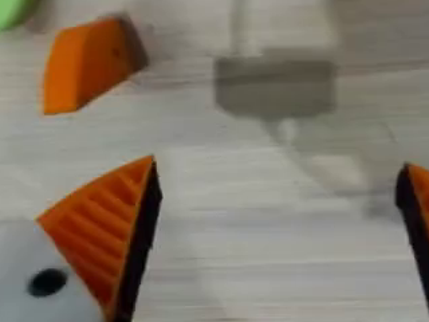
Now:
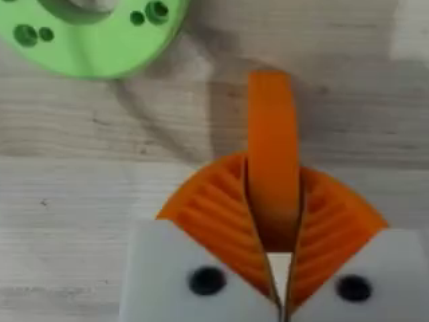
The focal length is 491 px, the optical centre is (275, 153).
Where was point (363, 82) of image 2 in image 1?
[176, 16]
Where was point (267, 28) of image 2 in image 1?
out of view
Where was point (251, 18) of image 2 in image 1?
out of view
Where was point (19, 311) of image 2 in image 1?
out of view
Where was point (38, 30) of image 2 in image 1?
out of view
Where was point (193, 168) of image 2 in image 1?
hidden
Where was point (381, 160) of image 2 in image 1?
[209, 79]
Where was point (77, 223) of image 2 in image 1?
[6, 158]
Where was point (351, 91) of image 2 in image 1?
[170, 25]
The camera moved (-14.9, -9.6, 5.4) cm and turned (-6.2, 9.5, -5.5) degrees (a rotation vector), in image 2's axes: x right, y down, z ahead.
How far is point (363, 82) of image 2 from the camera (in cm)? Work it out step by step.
Same point in image 1: (176, 16)
Lens distortion: small
With the camera's turn undone = (176, 16) rotated by (6.2, -9.5, 5.5) degrees = (100, -66)
Parallax in x = 100 - 363 = -263 px
Pixels from centre = 100 - 275 = -175 px
Depth = (focal length × move right - pixels from centre × move ahead) / parallax = (491 × (-14.9) - (-175) × 5.4) / (-263) = (-7315.9 - (-945)) / (-263) = -6370.9 / (-263) = 24.2 cm
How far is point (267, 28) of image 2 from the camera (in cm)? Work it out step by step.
Same point in image 1: out of view, so can't triangulate
Depth ≈ 22.8 cm
